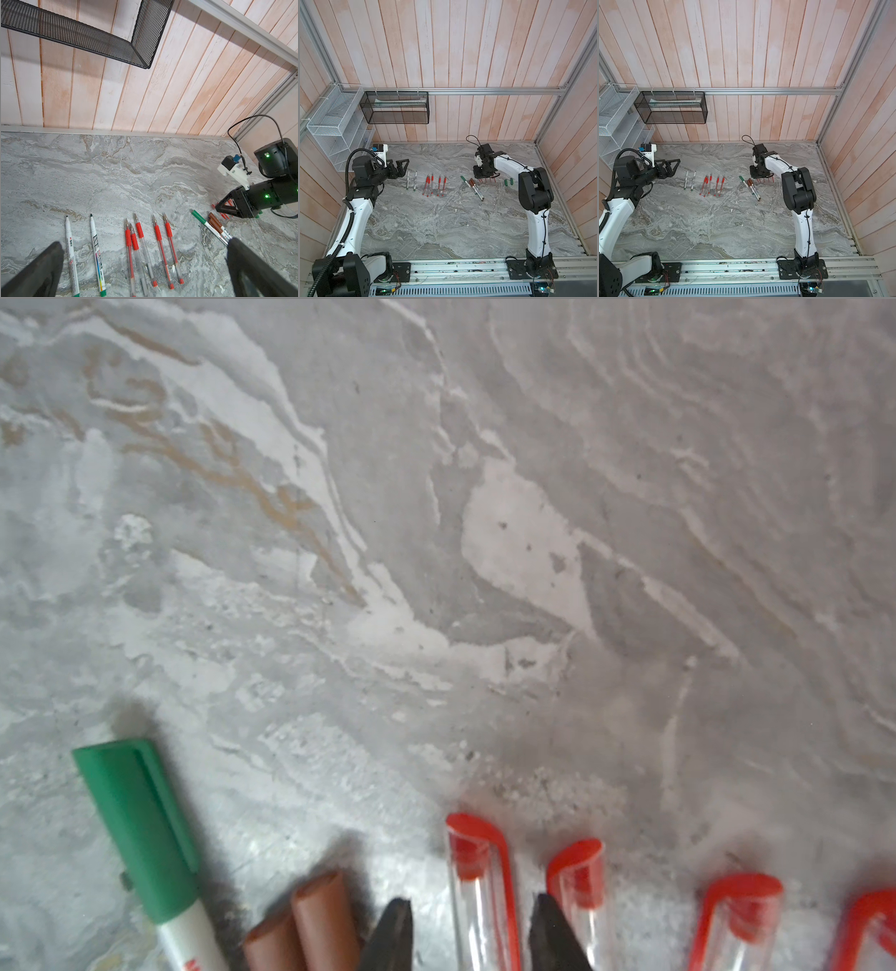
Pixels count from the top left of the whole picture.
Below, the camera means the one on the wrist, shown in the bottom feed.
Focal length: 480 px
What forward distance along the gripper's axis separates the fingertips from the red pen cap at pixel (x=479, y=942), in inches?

Still 0.3 inches.

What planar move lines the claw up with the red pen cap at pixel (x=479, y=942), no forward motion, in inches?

The offset is 0.1 inches right and 0.7 inches down.

